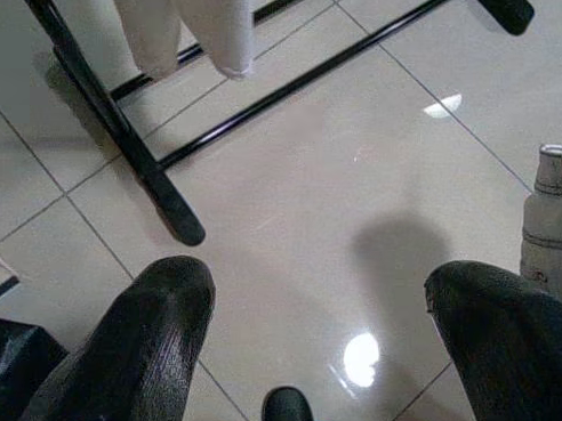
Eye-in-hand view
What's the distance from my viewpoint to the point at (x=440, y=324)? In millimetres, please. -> 101 mm.
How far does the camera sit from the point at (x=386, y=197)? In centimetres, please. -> 70.3 cm.
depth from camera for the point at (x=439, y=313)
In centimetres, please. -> 10.0 cm.
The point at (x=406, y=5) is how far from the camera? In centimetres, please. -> 77.5 cm.
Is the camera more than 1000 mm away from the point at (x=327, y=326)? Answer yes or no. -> No.
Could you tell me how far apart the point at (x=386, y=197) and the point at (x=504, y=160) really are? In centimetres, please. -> 20.1 cm.
